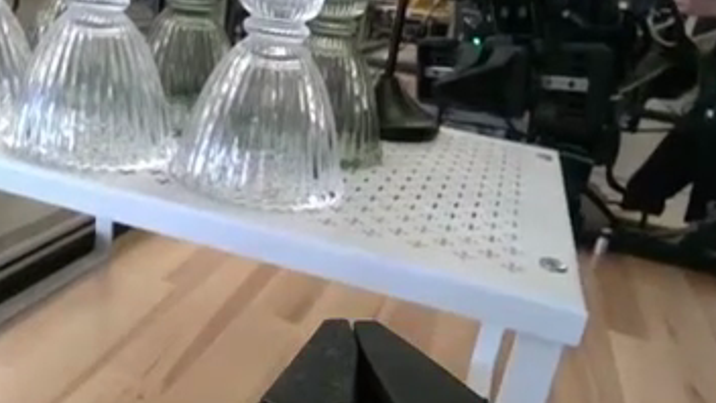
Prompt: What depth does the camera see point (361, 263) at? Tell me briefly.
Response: About 7.9 inches.

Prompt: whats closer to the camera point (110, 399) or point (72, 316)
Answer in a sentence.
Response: It looks like point (110, 399) is nearer.

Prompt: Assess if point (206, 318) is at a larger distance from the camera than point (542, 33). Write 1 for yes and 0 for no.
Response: 0

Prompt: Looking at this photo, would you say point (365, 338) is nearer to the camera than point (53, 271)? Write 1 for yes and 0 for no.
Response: 1

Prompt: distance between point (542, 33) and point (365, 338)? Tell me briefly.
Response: approx 21.2 inches

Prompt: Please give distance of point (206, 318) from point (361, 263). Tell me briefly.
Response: Roughly 10.1 inches.

